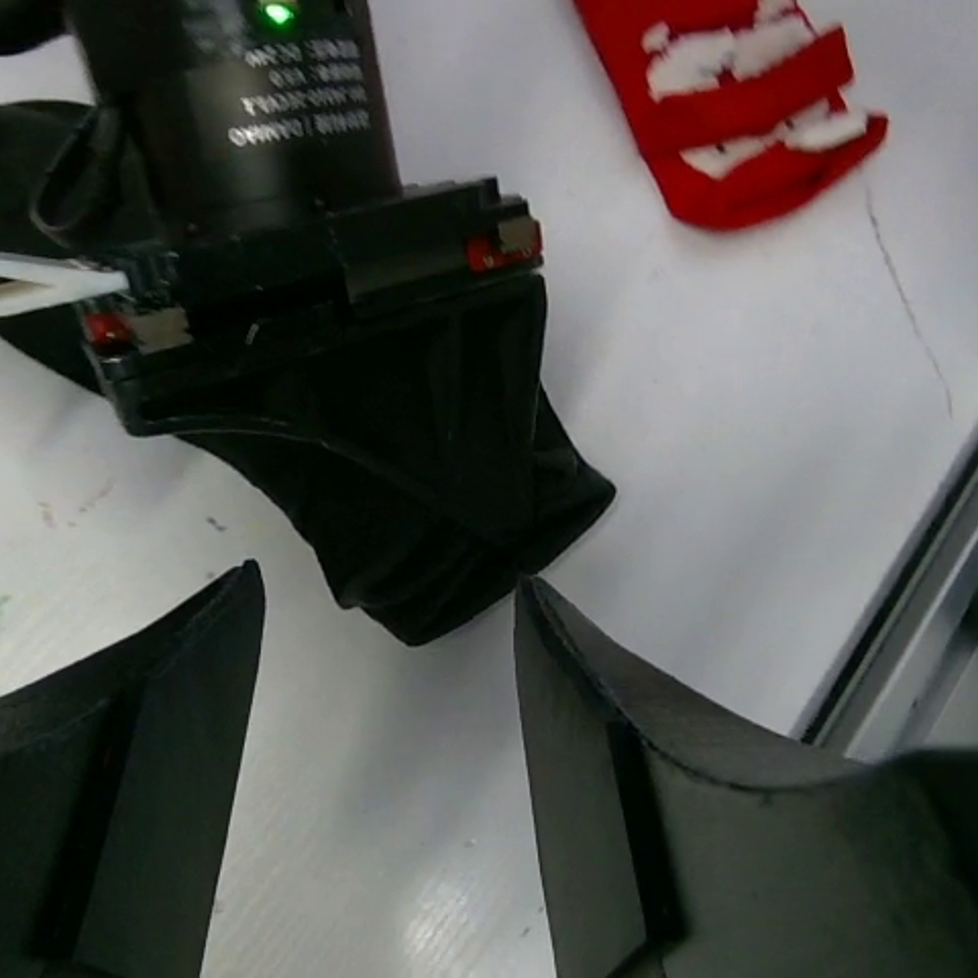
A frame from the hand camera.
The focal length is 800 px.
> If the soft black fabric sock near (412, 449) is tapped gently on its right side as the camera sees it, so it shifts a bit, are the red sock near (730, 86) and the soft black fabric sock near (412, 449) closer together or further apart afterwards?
further apart
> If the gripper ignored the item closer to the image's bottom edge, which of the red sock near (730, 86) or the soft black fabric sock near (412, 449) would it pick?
the red sock
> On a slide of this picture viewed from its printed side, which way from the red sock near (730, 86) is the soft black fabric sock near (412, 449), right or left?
left
